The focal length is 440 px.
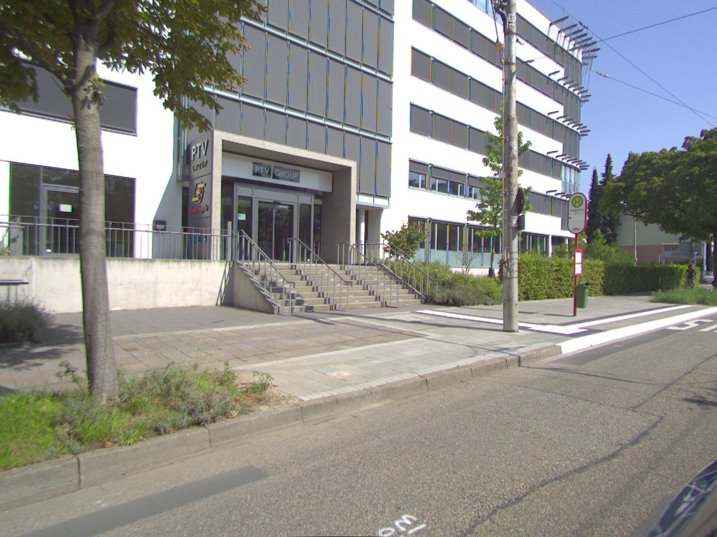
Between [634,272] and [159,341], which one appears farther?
[634,272]

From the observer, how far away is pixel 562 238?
40004 mm

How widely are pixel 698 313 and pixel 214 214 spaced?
55.3ft

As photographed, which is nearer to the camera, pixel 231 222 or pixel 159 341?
pixel 159 341

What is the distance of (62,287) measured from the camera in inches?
409

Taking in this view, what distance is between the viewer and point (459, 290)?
15.2 meters

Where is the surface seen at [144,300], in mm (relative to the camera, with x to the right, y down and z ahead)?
(-5722, 820, 11666)

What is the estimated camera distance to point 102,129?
13.6 feet

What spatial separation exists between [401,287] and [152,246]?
356 inches

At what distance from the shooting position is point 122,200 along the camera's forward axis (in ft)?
65.7

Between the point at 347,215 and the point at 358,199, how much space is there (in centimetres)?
321

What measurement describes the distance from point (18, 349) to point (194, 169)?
414 inches

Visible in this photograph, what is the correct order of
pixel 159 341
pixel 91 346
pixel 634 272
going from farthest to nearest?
1. pixel 634 272
2. pixel 159 341
3. pixel 91 346

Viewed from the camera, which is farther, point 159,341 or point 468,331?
point 468,331

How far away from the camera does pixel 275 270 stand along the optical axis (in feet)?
45.0

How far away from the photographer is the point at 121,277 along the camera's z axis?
37.0ft

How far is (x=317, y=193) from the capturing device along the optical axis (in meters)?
20.1

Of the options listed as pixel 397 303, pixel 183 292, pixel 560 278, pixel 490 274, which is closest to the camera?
pixel 183 292

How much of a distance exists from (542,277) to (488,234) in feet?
9.24

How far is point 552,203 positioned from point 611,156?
45.2 m

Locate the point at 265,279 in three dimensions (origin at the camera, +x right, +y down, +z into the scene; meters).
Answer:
(-2.56, 0.29, 12.19)

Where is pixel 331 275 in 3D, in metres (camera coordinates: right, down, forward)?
(-0.90, 0.22, 14.89)

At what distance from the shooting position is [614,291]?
24670mm
